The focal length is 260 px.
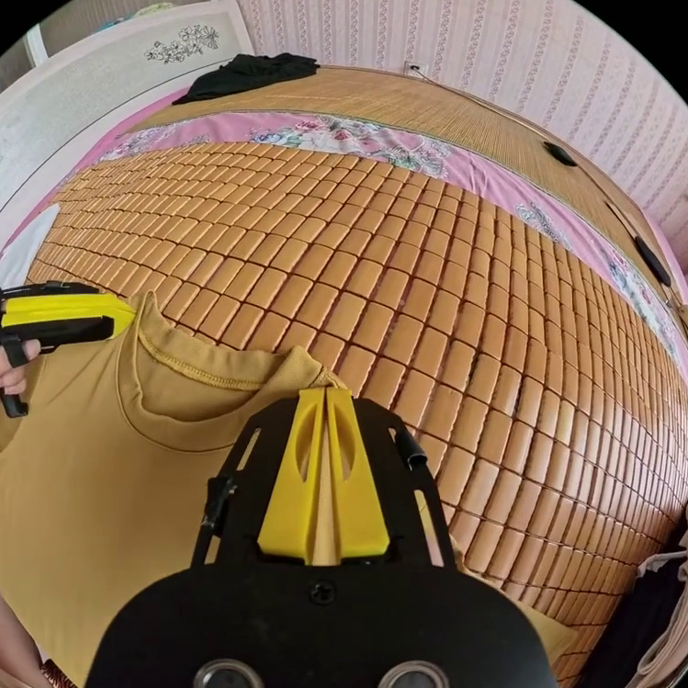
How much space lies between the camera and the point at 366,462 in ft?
0.248

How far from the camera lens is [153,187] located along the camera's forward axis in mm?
284

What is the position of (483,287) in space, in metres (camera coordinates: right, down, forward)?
(0.126, -0.054, 0.216)

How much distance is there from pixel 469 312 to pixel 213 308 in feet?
0.686

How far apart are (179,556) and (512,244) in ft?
1.376

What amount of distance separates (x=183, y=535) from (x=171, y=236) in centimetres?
28.2

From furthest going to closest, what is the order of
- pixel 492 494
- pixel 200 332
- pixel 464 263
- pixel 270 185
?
pixel 270 185, pixel 464 263, pixel 200 332, pixel 492 494

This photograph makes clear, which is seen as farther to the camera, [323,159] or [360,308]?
[323,159]

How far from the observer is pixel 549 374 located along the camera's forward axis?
0.184m

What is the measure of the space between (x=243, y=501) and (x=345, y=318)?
0.498ft

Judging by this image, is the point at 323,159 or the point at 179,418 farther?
the point at 323,159

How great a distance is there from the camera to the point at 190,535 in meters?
0.119

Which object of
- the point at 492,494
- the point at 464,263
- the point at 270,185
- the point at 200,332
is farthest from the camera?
the point at 270,185

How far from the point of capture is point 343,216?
0.810ft

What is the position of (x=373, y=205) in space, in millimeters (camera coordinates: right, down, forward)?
(32, -148, 258)

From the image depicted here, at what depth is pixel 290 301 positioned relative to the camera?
19.9 cm

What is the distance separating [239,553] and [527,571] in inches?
8.53

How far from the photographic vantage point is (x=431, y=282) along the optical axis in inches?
8.38

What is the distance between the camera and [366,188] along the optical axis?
0.273 metres

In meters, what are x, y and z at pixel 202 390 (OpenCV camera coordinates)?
(-0.101, 0.030, 0.164)

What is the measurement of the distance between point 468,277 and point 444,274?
0.081 feet

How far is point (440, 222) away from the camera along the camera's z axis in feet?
0.822

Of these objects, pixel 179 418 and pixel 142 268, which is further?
pixel 142 268
